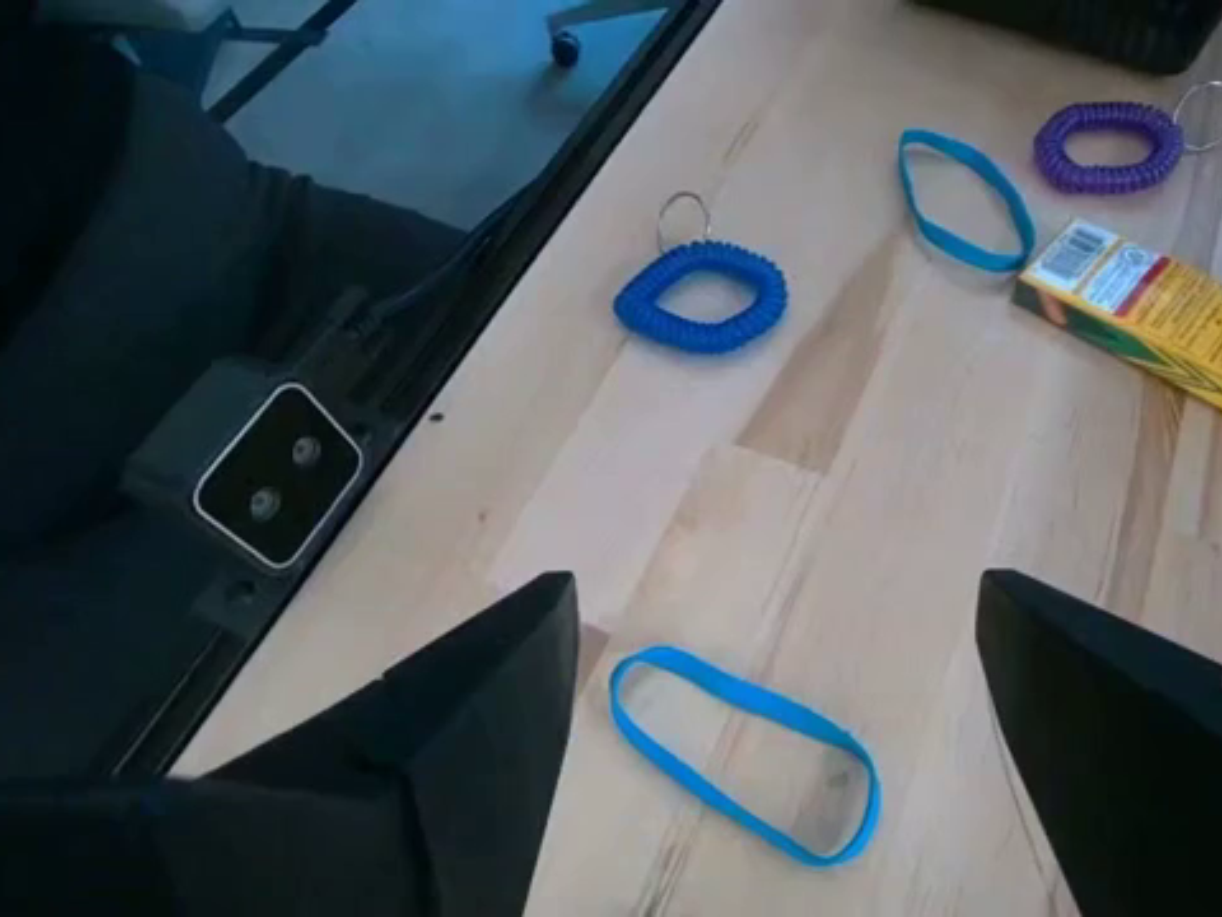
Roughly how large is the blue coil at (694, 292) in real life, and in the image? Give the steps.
Physical size ≈ 5.1 cm
Endpoints: (639, 274), (777, 320)
Apparent size = √((777 − 639)² + (320 − 274)²) = 145 px
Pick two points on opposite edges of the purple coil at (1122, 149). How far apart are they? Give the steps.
Physical size ≈ 5.3 cm
Endpoints: (1034, 149), (1182, 149)
Apparent size = 1182 − 1034 = 148 px
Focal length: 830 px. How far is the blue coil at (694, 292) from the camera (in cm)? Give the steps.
Distance = focal length × physical size ÷ apparent size = 830 × 5.1 ÷ 145 = 29.2 cm
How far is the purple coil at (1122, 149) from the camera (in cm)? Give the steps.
Distance = focal length × physical size ÷ apparent size = 830 × 5.3 ÷ 148 = 29.7 cm
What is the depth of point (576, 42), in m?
1.764
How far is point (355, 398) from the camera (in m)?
0.256
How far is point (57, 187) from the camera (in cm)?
44.7
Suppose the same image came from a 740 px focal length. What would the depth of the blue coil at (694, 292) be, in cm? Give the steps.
Distance = focal length × physical size ÷ apparent size = 740 × 5.1 ÷ 145 = 26.0 cm
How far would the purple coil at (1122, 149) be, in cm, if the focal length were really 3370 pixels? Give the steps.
Distance = focal length × physical size ÷ apparent size = 3370 × 5.3 ÷ 148 = 120.7 cm
